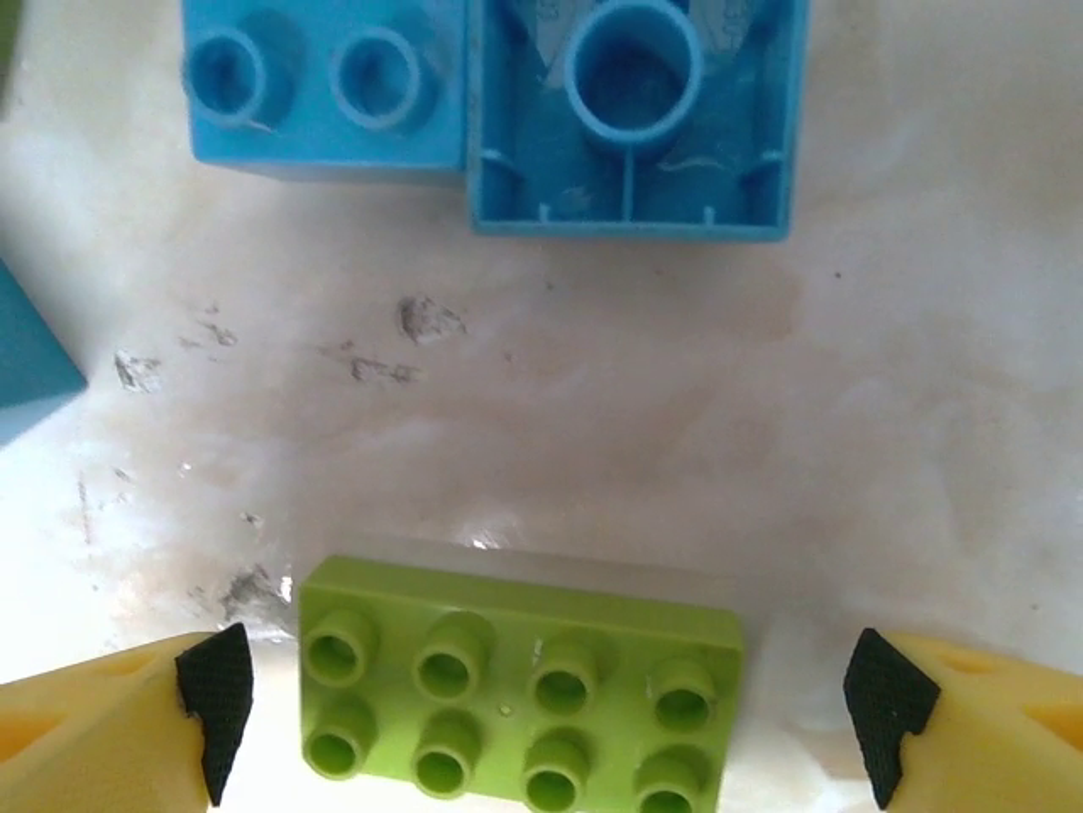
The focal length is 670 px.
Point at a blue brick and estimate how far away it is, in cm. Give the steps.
Location: (307, 88)
Opposite edges: (186, 90), (464, 90)
Apparent size = 464 - 186 = 278 px
True size ≈ 2.9 cm
Depth = focal length × true size / apparent size = 670 × 2.9 / 278 = 7.0 cm
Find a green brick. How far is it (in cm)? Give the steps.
Location: (550, 698)
Opposite edges: (301, 665), (732, 725)
Apparent size = √((732 - 301)² + (725 - 665)²) = 435 px
True size ≈ 6.3 cm
Depth = focal length × true size / apparent size = 670 × 6.3 / 435 = 9.7 cm
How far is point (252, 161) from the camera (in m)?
0.074
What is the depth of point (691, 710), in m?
0.093
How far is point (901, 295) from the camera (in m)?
0.084
